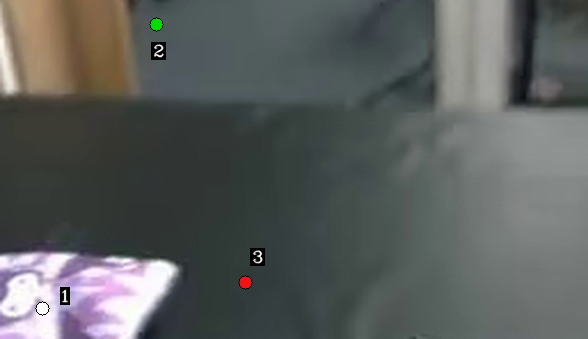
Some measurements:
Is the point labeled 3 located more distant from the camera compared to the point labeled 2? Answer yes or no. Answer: no
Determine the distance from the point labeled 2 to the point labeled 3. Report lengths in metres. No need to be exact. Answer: 3.4 m
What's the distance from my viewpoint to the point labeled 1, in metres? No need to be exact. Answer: 0.3 m
